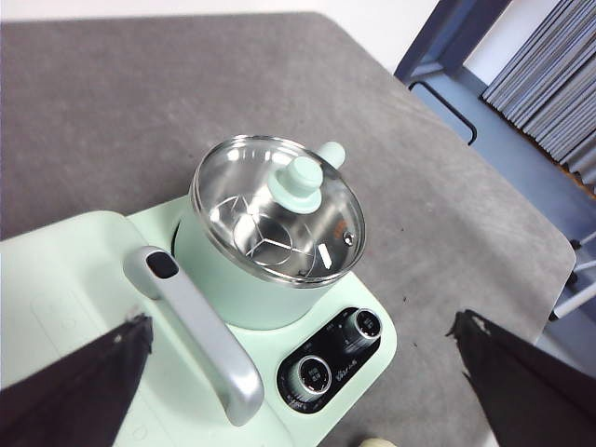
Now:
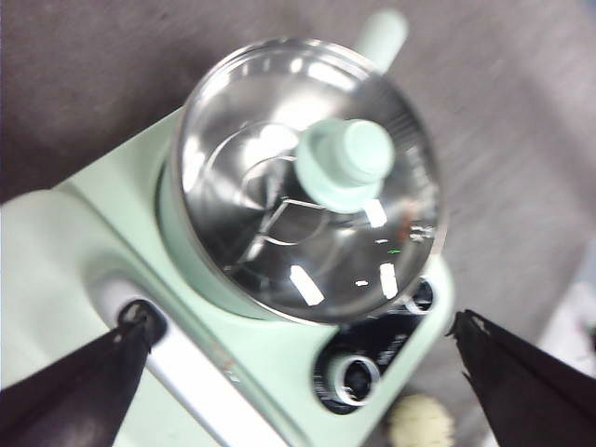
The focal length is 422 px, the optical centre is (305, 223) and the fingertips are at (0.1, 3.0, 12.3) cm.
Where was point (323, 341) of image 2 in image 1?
[287, 352]
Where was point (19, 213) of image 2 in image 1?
[90, 218]
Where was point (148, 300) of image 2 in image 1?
[167, 254]
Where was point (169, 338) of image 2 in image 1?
[177, 275]
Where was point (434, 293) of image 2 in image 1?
[380, 323]
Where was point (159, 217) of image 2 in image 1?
[174, 249]
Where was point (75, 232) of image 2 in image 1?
[124, 234]
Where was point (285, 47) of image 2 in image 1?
[261, 140]
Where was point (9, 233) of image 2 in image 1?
[82, 227]
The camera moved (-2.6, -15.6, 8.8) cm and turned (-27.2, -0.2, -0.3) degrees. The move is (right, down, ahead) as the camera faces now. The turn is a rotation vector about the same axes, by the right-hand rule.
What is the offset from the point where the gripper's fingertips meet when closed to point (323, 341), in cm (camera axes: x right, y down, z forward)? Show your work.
In image 1: (287, 352)
Lens distortion: small
Corrected for the turn = (287, 352) rotated by (27.2, 0.2, 0.3) degrees = (289, 147)
Shift in y = 147 - 341 = -194 px
Pixels from centre = 147 - 223 = -76 px
Depth = (focal length * move down - pixels from centre * move ahead) / shift = (422 * (-15.6) - (-76) * 8.8) / (-194) = (-6583.2 - (-668.8)) / (-194) = -5914.4 / (-194) = 30.5 cm
Right of the camera = (x - centre x) * depth / focal length = (323 - 305) * 30.5 / 422 = 1.3 cm
Down from the camera = (y - centre y) * depth / focal length = (341 - 223) * 30.5 / 422 = 8.5 cm
From the fingertips = (right, down, depth) - fingertips = (1.3, 8.5, 30.5) - (0.1, 3.0, 12.3) = (1.2, 5.5, 18.2) cm
Between the fingers? no
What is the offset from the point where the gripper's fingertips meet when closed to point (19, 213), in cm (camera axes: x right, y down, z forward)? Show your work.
In image 1: (90, 218)
Lens distortion: small
Corrected for the turn = (90, 218) rotated by (27.2, 0.2, 0.3) degrees = (64, -1)
Shift in y = -1 - 213 = -214 px
Pixels from centre = -1 - 223 = -224 px
Depth = (focal length * move down - pixels from centre * move ahead) / shift = (422 * (-15.6) - (-224) * 8.8) / (-214) = (-6583.2 - (-1971.2)) / (-214) = -4612 / (-214) = 21.6 cm
Right of the camera = (x - centre x) * depth / focal length = (19 - 305) * 21.6 / 422 = -14.6 cm
Down from the camera = (y - centre y) * depth / focal length = (213 - 223) * 21.6 / 422 = -0.5 cm
From the fingertips = (right, down, depth) - fingertips = (-14.6, -0.5, 21.6) - (0.1, 3.0, 12.3) = (-14.7, -3.5, 9.3) cm
Between the fingers? no
